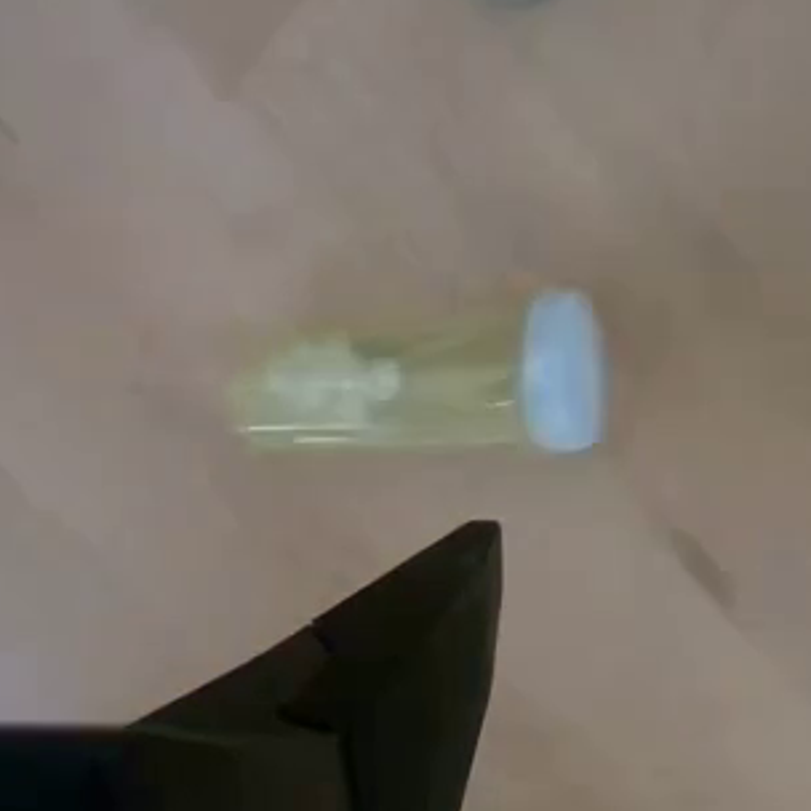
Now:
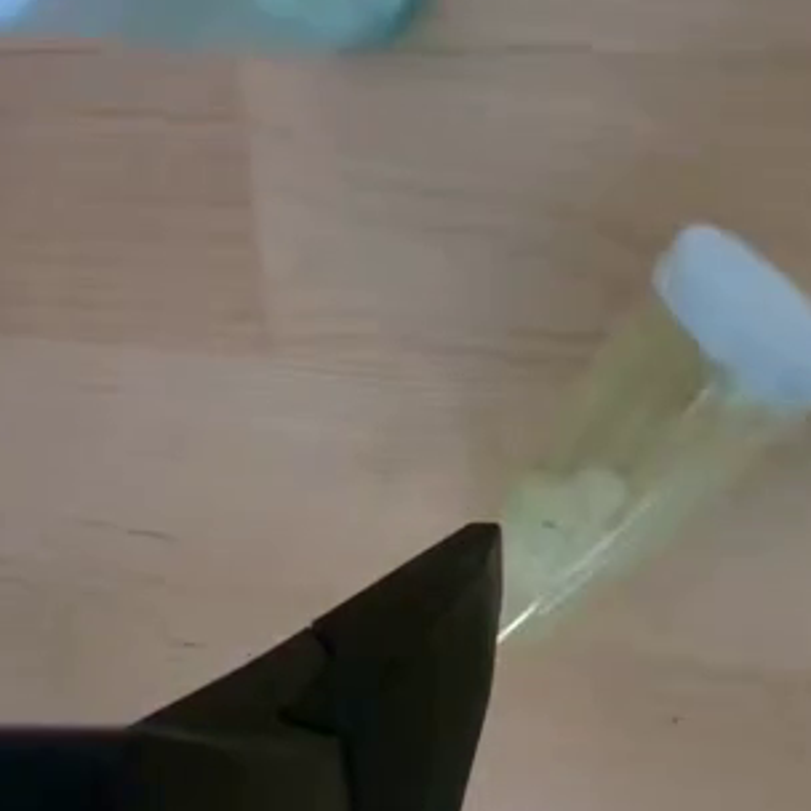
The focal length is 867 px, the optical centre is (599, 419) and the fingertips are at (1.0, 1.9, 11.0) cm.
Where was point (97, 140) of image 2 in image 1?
out of view
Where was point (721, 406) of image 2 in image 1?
[505, 408]
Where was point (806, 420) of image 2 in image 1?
[550, 454]
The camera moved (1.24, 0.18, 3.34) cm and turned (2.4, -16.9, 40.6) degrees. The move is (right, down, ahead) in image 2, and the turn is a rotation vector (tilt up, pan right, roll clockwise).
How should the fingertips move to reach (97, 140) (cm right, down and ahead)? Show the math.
Same point in image 1: out of view, so can't triangulate
Depth by eye ≈ 13.5 cm
Right of the camera = (x - centre x) · depth / focal length = (97 - 599) · 13.5 / 867 = -7.8 cm
Down from the camera = (y - centre y) · depth / focal length = (140 - 419) · 13.5 / 867 = -4.3 cm
Offset = (right, down, depth) - fingertips = (-7.8, -4.3, 13.5) - (1.0, 1.9, 11.0) = (-8.8, -6.2, 2.5) cm
Between the fingers? no
